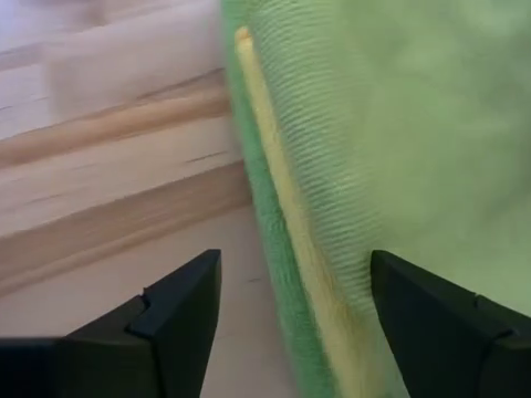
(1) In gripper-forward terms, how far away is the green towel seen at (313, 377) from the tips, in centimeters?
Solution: 1.0
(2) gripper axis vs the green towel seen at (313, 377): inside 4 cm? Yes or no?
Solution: no
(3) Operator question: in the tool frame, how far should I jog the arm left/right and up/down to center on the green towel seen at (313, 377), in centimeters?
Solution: right by 0.9 / down by 5.5
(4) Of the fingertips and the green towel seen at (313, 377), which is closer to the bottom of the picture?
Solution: the green towel seen at (313, 377)
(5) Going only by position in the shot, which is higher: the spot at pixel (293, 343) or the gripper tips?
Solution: the gripper tips
